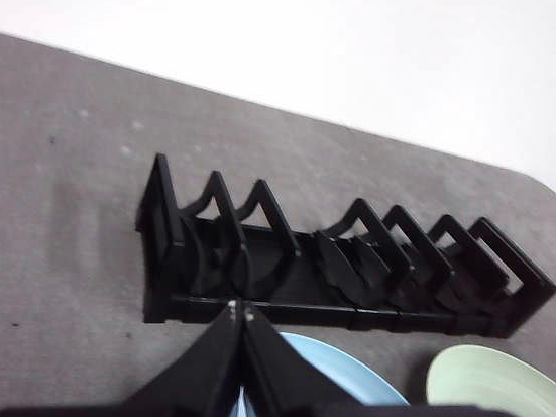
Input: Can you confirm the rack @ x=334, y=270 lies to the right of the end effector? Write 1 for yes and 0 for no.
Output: 1
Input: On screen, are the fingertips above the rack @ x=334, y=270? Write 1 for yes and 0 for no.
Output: 0
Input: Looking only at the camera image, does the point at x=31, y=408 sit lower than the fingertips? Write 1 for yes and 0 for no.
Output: 1
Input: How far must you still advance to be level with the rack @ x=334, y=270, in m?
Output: 0.299 m
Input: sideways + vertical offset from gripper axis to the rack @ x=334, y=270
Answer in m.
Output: 0.091 m right; 0.127 m down
